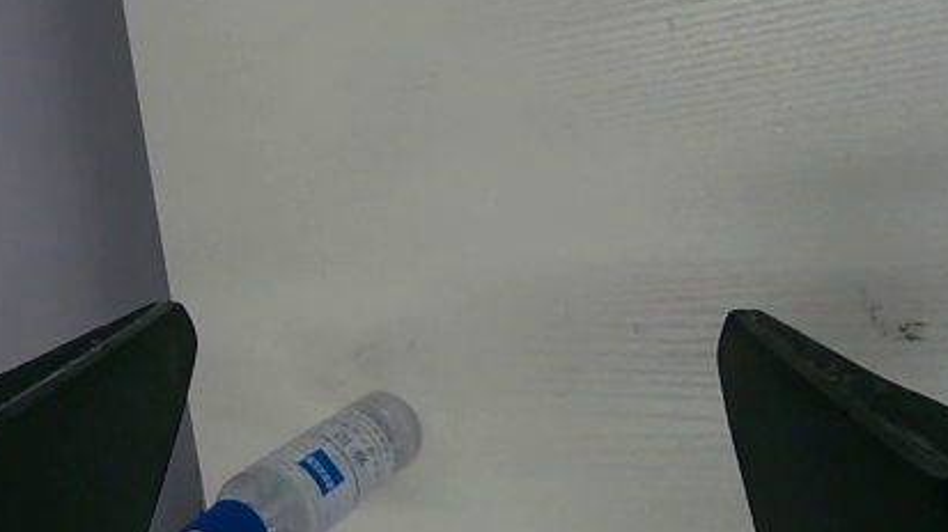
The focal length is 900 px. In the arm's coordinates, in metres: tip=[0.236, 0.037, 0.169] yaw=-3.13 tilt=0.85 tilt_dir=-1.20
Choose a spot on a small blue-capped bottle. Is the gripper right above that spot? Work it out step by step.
Small blue-capped bottle: pixel (276, 505)
Spot straight below the gripper: (652, 225)
Gap right in the picture ≈ -0.095 m
Gap up in the picture ≈ -0.082 m
Picture right, in the arm's axes = (cos(yaw), sin(yaw)) = (cos(-3.13), sin(-3.13)) = (-1.000, -0.012)
Picture up, in the arm's axes = (-sin(yaw), cos(yaw)) = (0.012, -1.000)
Move = gap right * picture right + gap up * picture up = -0.095 * (-1.000, -0.012) + (-0.082) * (0.012, -1.000) = (0.094, 0.083) m
Target = tip + move = (0.236, 0.037) + (0.094, 0.083) = (0.330, 0.120) m
Length of the move = sqrt(0.094^2 + 0.083^2) = 0.125 m
Lined up (within 0.02 m)? 0.125 >= 0.02, so no
